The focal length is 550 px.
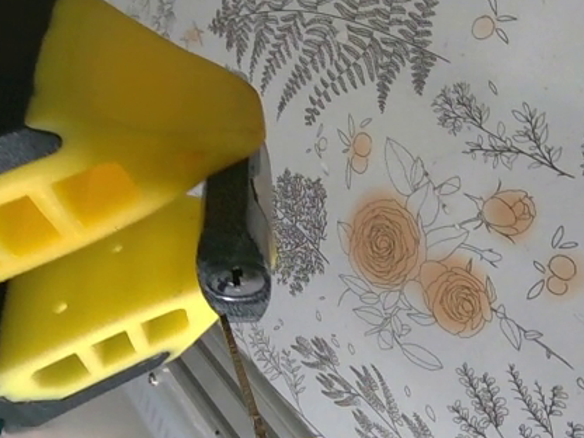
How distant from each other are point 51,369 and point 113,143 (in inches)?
2.35

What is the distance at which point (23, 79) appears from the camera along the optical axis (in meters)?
0.077

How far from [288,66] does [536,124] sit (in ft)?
0.425

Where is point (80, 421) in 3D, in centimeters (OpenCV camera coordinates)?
(-21.9, 21.0, 54.4)

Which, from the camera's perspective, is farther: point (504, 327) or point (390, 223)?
point (390, 223)

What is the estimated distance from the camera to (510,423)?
0.196m

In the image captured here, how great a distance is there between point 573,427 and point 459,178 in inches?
3.72

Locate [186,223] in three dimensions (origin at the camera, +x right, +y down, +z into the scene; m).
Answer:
(-0.023, 0.001, 0.121)

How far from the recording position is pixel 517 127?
19.1cm

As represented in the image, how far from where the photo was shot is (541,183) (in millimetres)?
186

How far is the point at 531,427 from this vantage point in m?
0.190

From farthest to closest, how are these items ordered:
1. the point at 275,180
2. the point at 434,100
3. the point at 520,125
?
the point at 275,180
the point at 434,100
the point at 520,125

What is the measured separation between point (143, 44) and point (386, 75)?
15.6 cm

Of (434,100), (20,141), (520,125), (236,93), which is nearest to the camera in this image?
(20,141)

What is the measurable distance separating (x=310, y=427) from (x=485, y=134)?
0.170 m

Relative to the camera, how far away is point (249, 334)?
12.35 inches

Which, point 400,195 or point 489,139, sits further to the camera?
point 400,195

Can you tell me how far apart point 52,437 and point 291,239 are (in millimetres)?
501

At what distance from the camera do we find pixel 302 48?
0.879 feet

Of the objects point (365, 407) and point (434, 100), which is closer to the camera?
point (434, 100)

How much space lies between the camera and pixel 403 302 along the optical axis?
0.230m

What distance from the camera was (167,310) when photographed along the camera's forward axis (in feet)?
0.371

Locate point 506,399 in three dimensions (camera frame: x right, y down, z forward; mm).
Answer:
(78, 66, 197)
